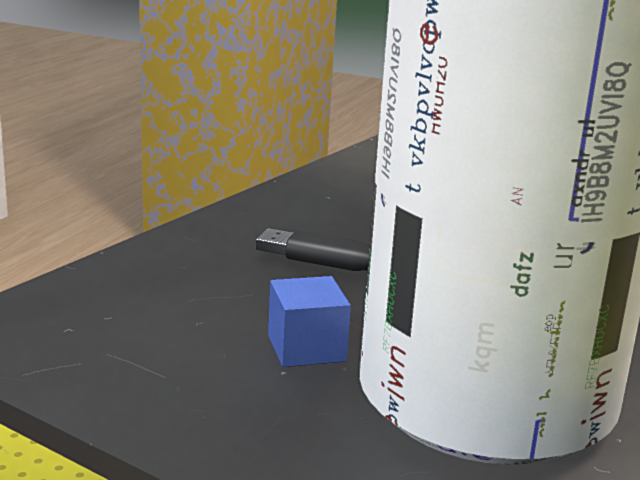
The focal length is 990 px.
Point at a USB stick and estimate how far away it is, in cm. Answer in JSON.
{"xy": [316, 248], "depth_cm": 36.0}
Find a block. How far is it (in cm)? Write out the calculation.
Location: (308, 321)
Opposite edges: (306, 278), (312, 364)
Span in pixels = sqrt((312 - 306)**2 + (364 - 278)**2) = 86 px
True span ~ 2.7 cm
Distance from the camera = focal length * true span / span in pixels = 990 * 2.7 / 86 = 31.1 cm
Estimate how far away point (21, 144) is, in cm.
368.8
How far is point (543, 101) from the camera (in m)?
0.212
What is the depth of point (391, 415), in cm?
25.9
